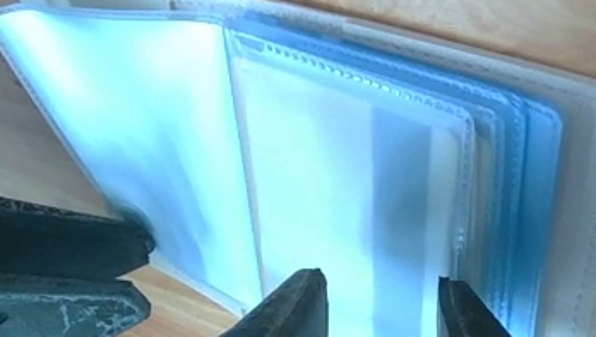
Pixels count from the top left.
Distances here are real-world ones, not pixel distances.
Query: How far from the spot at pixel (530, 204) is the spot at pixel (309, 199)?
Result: 5.6 centimeters
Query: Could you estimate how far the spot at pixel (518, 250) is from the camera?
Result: 13.7 centimeters
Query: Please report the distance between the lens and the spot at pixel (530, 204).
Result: 13.0 centimeters
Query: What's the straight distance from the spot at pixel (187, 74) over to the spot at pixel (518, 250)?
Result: 8.5 centimeters
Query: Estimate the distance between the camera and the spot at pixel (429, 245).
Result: 15.1 centimeters
